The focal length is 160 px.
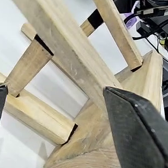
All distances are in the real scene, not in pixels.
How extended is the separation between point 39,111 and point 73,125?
0.186 feet

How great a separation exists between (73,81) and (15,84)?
170 millimetres

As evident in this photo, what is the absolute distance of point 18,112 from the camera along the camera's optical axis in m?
0.21

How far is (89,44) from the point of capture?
155 mm

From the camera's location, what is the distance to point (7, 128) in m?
0.21

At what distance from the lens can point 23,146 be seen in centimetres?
21.0

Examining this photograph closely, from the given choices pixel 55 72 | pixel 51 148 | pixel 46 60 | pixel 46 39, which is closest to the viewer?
pixel 46 39

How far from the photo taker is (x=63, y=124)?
0.785 feet

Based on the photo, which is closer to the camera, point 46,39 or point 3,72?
point 46,39

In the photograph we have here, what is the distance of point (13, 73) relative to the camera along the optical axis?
19.6cm

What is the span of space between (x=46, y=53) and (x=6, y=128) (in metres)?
0.12

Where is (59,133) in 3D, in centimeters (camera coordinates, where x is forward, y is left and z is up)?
(22.7, 3.5, -6.9)

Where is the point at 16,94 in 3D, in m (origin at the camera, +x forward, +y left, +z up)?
(0.214, 0.091, -0.015)

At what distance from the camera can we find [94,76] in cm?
13.5

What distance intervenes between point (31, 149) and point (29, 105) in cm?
5.9

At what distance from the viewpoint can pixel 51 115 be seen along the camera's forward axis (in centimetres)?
23.4

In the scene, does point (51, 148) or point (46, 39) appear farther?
point (51, 148)
